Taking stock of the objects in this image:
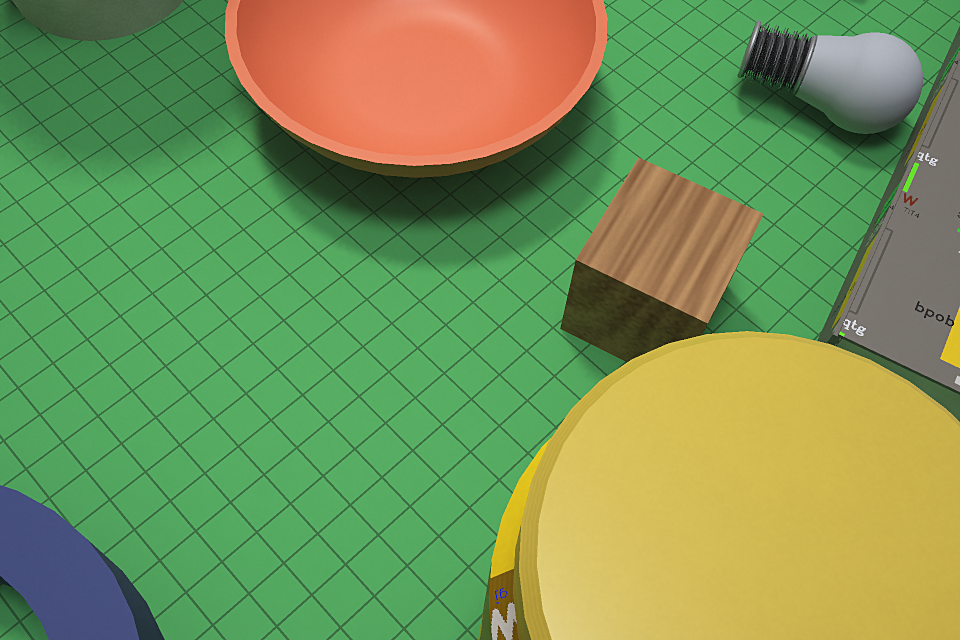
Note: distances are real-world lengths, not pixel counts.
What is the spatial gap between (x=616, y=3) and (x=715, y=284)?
12.6cm

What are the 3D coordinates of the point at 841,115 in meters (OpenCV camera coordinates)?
(0.099, -0.056, 0.264)

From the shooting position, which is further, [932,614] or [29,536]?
[29,536]

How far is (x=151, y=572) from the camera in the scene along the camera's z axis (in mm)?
209

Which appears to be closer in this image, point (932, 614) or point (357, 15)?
point (932, 614)

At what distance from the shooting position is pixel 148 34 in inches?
11.25

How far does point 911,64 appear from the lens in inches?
10.07

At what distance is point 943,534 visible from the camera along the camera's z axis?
117 mm

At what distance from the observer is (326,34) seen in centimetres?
27.9

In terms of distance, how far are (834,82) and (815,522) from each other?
6.96 inches

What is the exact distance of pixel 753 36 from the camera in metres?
0.264

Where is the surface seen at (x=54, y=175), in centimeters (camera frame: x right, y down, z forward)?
(-11.5, -3.9, 25.9)

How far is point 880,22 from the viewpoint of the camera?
29.9 centimetres

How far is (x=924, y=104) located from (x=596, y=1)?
104mm

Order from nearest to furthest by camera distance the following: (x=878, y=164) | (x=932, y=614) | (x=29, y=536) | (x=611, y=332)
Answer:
(x=932, y=614)
(x=29, y=536)
(x=611, y=332)
(x=878, y=164)

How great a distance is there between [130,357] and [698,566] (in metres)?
0.164

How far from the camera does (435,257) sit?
0.823 feet
